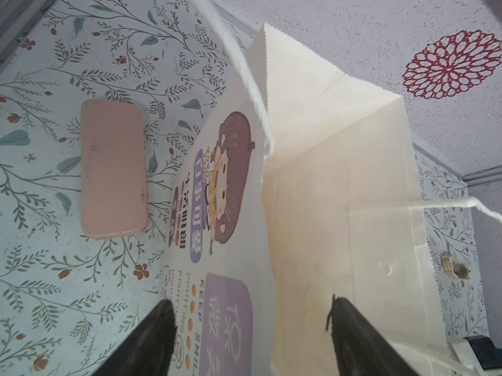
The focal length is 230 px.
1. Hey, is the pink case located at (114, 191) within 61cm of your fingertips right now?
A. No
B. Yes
B.
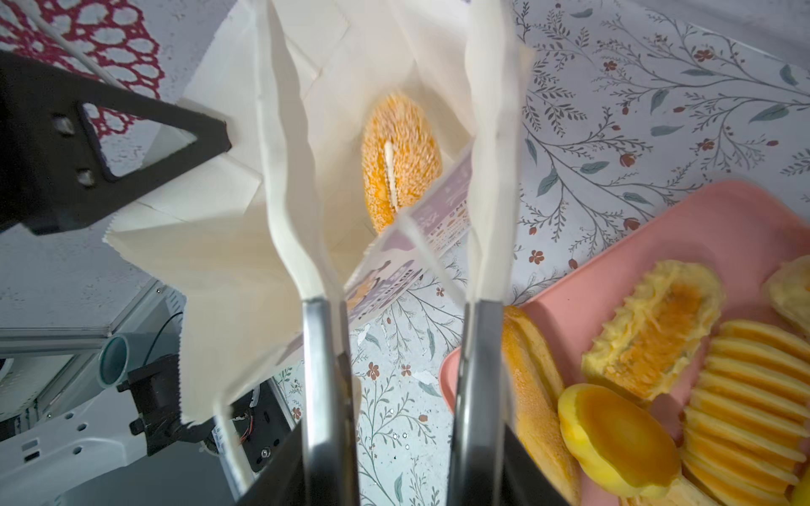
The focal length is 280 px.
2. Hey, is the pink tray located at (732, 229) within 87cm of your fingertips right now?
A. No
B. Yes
B.
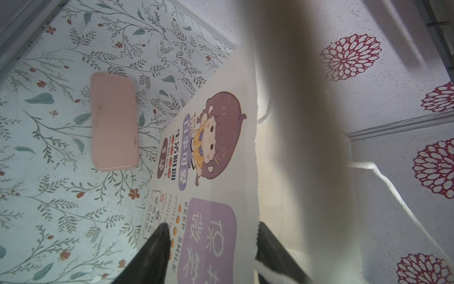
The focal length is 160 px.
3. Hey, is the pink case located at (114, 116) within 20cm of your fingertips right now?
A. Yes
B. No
B.
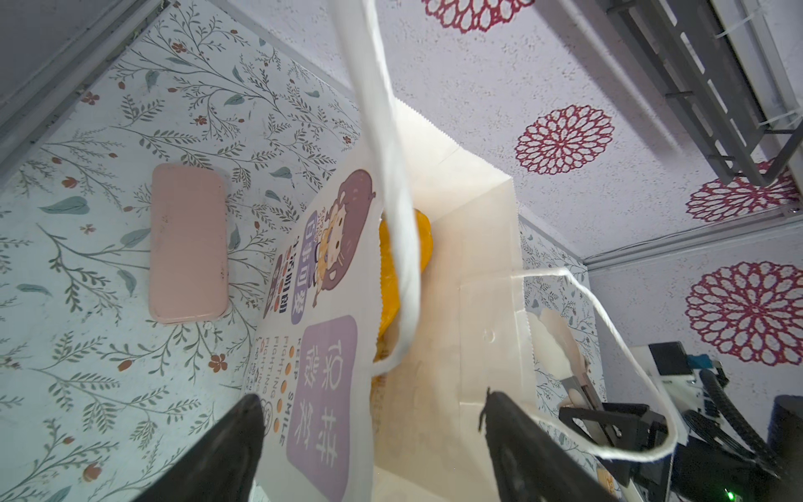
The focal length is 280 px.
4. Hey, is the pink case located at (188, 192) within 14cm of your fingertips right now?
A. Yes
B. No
B.
